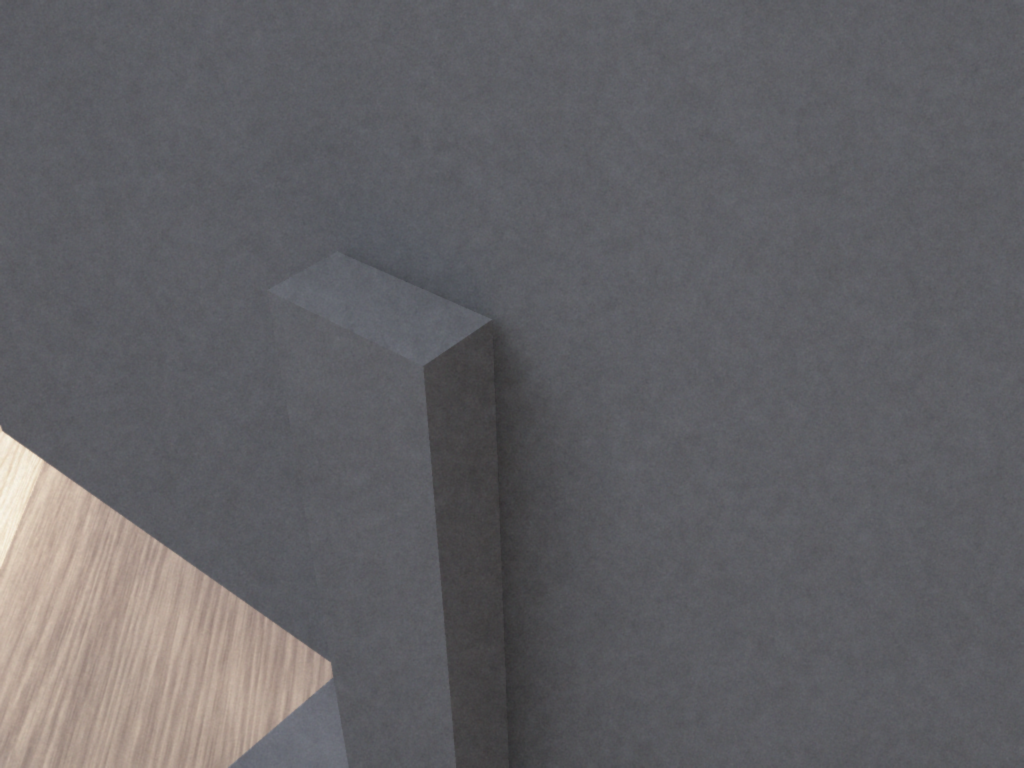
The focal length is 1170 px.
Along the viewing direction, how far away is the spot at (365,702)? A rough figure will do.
39 centimeters
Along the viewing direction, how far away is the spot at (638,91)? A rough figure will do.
23 centimeters
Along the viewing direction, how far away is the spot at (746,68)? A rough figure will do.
21 centimeters
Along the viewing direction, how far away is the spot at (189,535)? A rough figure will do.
48 centimeters
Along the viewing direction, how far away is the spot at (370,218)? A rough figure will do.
30 centimeters
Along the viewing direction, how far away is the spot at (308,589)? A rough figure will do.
44 centimeters
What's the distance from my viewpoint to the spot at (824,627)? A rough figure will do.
27 centimeters
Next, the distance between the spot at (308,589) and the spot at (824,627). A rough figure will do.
22 centimeters
